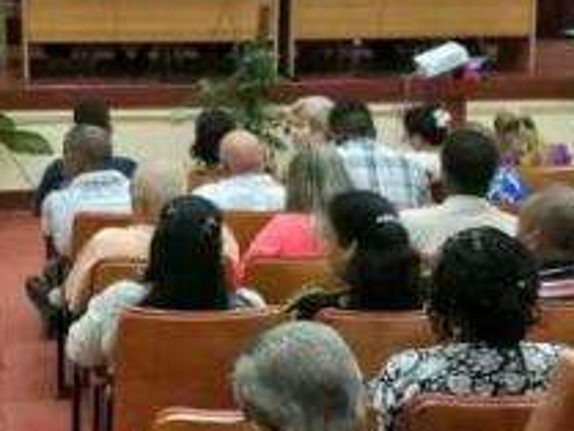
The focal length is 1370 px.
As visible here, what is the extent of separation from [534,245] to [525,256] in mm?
677

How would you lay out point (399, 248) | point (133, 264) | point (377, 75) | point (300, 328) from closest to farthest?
point (300, 328) → point (399, 248) → point (133, 264) → point (377, 75)

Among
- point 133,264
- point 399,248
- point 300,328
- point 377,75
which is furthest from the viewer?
point 377,75

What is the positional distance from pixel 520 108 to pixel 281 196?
400 cm

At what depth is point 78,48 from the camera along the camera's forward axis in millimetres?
8235

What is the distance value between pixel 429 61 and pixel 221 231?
14.8 ft

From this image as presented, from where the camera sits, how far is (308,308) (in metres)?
3.06

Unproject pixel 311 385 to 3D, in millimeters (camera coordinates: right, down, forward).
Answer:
(33, 237, 1932)

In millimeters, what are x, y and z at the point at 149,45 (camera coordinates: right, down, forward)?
(-803, -996, 7966)

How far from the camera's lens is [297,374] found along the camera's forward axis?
194cm

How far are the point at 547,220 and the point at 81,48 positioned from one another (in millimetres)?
5518

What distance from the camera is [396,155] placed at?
490cm

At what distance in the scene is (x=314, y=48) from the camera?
8663 millimetres

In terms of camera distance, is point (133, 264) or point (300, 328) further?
point (133, 264)

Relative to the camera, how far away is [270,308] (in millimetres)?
3144

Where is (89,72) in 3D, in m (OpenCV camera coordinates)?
(-1.18, -0.85, 8.12)

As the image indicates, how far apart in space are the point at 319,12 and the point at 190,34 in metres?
0.78

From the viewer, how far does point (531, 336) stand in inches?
122

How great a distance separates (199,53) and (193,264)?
5.57m

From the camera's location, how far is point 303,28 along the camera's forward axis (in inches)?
313

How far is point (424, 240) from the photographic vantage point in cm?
385
